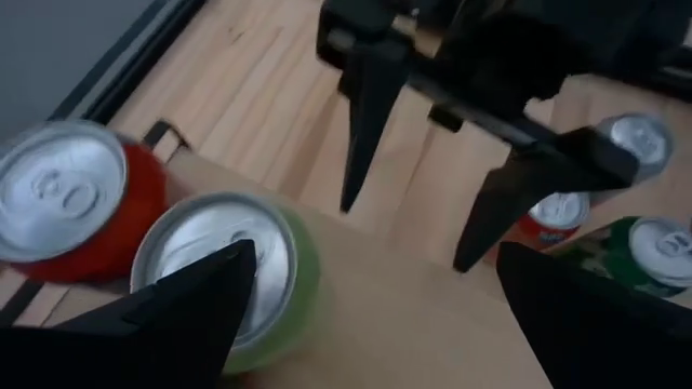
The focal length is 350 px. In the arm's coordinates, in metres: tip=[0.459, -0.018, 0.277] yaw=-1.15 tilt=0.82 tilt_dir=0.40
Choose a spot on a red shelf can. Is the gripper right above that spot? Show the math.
Red shelf can: pixel (65, 205)
Where the gripper would land: (360, 317)
Error right in the image ≈ -0.109 m
Error up in the image ≈ 0.019 m
Image right, in the arm's axes = (cos(yaw), sin(yaw)) = (cos(-1.15), sin(-1.15)) = (0.408, -0.913)
Image up, in the arm's axes = (-sin(yaw), cos(yaw)) = (0.913, 0.408)
Move = error right × image right + error up × image up = -0.109 × (0.408, -0.913) + 0.019 × (0.913, 0.408) = (-0.027, 0.107) m
New position = tip + move = (0.459, -0.018) + (-0.027, 0.107) = (0.432, 0.089) m
Distance to move = √((-0.027)² + 0.107²) = 0.110 m
Lined up (within 0.02 m)? 0.110 ≥ 0.02, so no
